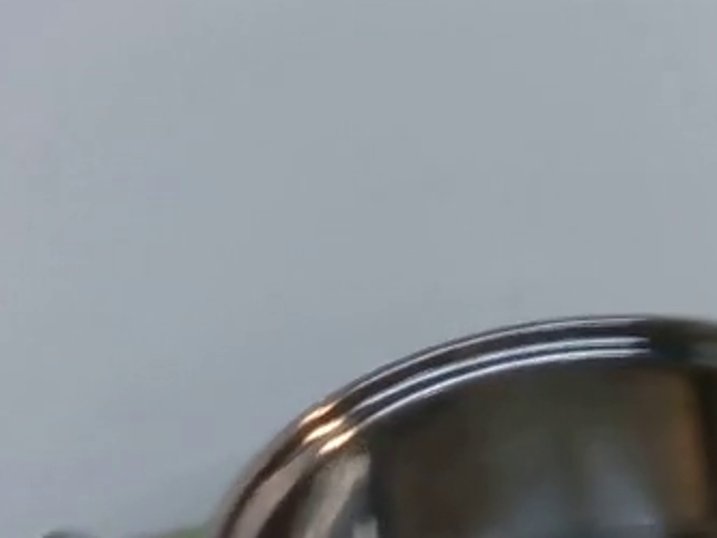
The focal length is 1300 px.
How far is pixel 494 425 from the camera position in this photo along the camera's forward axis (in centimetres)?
47.5

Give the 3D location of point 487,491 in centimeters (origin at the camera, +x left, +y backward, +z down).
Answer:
(-4.8, -48.3, 8.3)

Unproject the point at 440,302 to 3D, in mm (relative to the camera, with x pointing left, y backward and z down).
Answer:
(-36, -575, 15)

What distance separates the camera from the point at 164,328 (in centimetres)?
56.7

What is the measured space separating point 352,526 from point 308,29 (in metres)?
0.192

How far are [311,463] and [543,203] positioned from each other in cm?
17.9

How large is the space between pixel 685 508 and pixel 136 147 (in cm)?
25.5

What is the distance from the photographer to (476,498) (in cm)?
48.1

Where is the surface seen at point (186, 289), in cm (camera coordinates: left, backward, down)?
(7.3, -55.9, 0.9)

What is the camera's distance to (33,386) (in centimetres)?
57.4

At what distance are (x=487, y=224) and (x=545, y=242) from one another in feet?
0.093

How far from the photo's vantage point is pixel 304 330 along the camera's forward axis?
0.575 meters

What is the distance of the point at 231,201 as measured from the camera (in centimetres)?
54.1

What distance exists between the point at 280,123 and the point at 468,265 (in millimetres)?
106

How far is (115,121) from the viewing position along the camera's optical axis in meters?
0.519

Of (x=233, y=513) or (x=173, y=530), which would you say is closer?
(x=233, y=513)

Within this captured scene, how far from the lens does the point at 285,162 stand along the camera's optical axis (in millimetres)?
535

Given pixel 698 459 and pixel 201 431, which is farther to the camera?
pixel 201 431

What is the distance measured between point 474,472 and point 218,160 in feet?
0.539

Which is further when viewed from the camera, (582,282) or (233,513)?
(582,282)

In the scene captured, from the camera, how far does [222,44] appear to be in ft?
1.666
